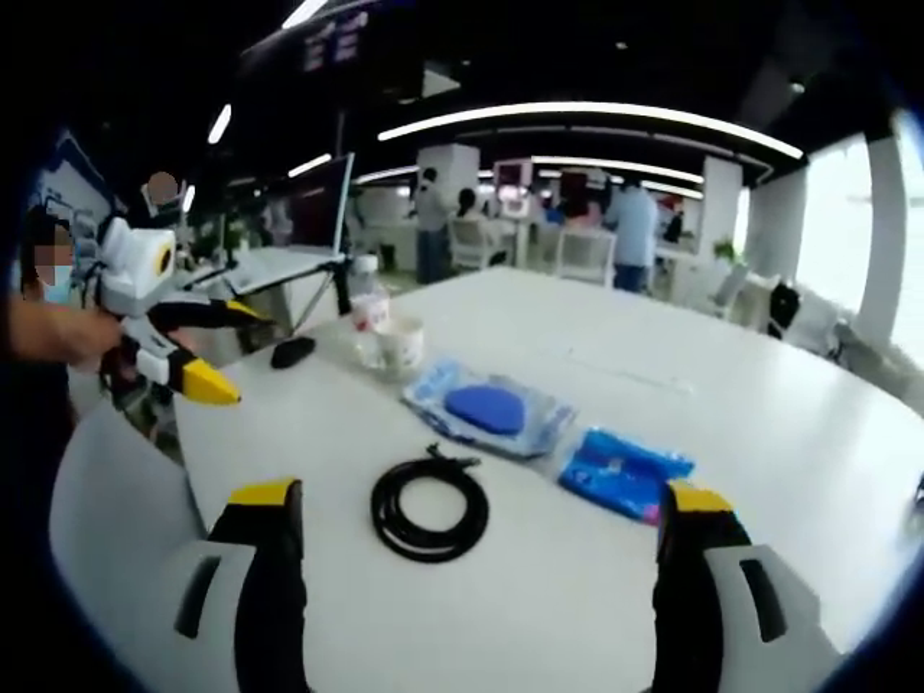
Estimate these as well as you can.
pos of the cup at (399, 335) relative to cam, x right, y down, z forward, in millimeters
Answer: (-104, -22, 408)
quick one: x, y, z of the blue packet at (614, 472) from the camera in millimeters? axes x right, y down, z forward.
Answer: (144, 126, 278)
